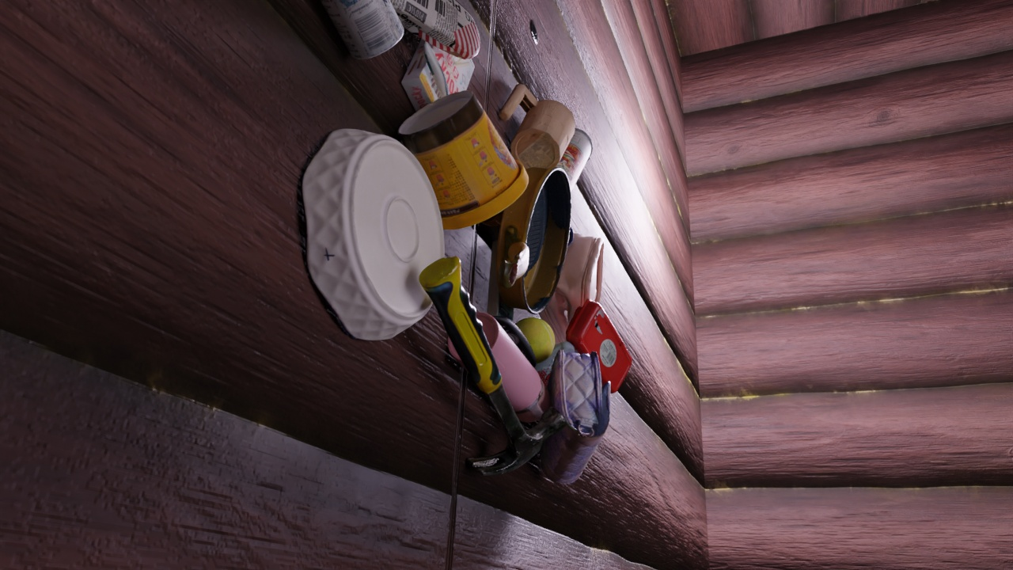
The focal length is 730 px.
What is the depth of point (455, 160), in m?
0.740
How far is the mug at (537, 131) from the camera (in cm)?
112.6
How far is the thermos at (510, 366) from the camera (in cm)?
89.7
